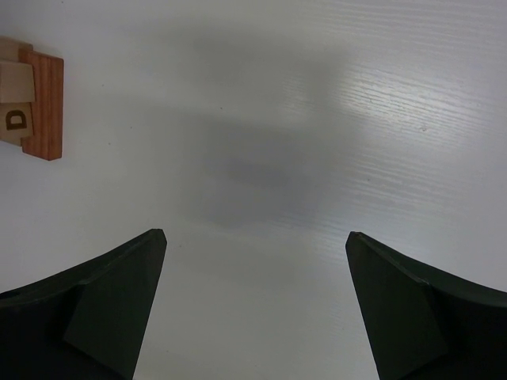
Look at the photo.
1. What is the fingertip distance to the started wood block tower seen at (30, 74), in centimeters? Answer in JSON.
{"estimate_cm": 24.2}
